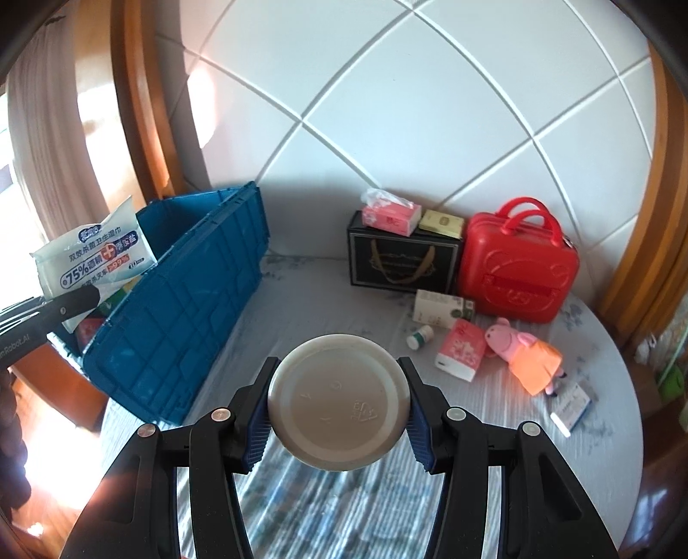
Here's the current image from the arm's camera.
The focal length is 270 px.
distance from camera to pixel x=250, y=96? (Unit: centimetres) 54.5 centimetres
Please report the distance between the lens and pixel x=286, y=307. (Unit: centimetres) 69.9 centimetres
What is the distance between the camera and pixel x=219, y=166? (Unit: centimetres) 71.5 centimetres
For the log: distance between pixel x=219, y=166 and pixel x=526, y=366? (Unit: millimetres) 986 millimetres
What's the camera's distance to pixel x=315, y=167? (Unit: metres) 0.664 metres
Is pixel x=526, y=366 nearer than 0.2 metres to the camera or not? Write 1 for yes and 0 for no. 0
